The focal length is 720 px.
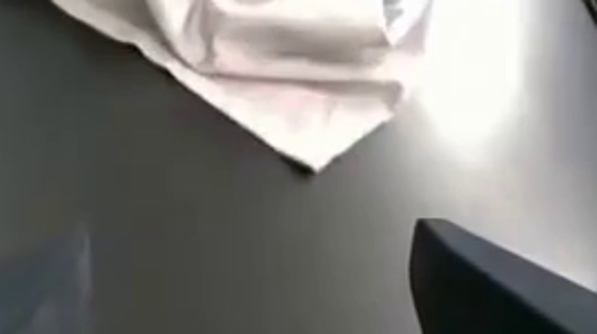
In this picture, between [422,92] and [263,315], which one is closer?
[263,315]

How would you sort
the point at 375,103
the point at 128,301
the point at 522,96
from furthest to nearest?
the point at 522,96
the point at 375,103
the point at 128,301

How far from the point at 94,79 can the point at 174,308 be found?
0.12m

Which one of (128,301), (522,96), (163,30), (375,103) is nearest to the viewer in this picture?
(128,301)

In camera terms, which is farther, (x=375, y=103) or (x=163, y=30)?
(x=375, y=103)

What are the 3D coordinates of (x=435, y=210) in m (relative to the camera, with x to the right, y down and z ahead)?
(0.076, 0.024, 0.428)

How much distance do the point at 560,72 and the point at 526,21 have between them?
4.5 centimetres

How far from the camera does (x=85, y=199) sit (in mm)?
321

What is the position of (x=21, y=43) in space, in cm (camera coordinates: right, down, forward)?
(-13.6, -6.0, 33.9)

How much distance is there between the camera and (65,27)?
35.6 cm

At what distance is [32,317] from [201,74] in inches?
12.63

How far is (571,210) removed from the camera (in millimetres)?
487

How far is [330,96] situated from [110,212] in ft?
0.51

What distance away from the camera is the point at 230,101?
38.8cm

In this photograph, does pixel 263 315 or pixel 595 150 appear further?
pixel 595 150

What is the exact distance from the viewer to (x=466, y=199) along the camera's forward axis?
17.48 inches

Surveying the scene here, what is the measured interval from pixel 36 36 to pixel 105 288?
13.1cm

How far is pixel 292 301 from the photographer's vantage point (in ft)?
1.16

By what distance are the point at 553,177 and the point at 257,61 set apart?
219 millimetres

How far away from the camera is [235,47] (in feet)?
1.27

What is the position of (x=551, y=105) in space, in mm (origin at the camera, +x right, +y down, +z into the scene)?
(172, -43, 526)

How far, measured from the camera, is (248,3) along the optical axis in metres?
0.39

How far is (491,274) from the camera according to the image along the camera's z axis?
89mm
